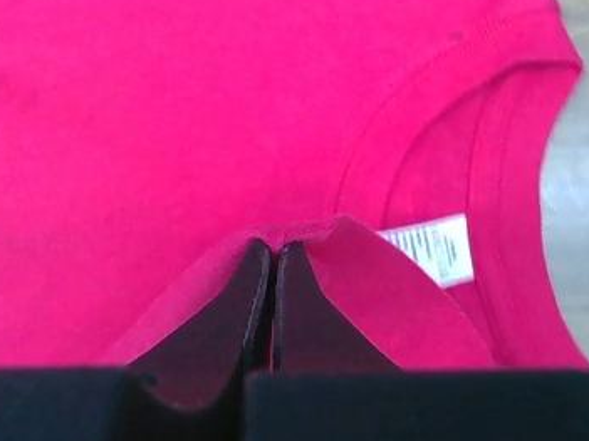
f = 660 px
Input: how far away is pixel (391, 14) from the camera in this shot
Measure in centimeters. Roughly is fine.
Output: 26cm.
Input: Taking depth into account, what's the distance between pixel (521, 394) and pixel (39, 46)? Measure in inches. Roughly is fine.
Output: Estimated: 11in.
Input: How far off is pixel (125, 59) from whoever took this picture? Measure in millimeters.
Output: Looks like 276mm.
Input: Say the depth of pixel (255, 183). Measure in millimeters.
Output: It's about 270mm away.
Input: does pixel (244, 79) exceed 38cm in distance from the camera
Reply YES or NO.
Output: NO
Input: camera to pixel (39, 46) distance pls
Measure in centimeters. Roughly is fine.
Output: I'd say 28cm.
